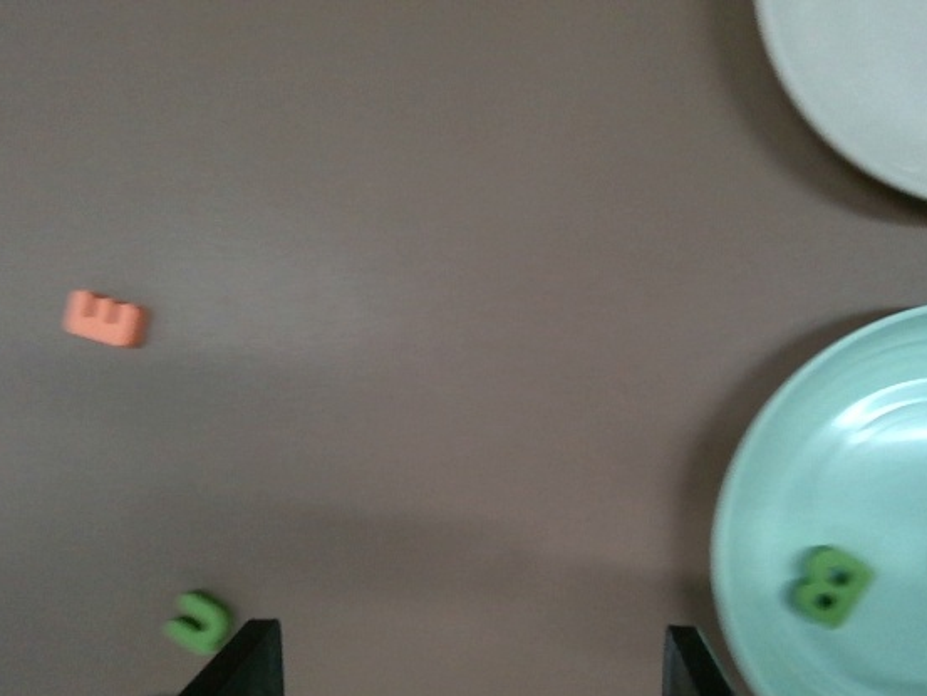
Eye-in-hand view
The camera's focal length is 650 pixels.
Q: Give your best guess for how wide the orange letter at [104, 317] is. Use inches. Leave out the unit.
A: 0.9
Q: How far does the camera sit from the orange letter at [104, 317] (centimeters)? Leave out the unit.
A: 29.6
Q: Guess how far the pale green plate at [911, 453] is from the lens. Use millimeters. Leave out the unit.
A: 270
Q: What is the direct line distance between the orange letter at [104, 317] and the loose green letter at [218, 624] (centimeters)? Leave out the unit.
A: 15.1
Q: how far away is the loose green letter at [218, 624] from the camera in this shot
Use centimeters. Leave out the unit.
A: 29.8
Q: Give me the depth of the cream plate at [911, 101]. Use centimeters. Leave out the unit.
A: 26.4
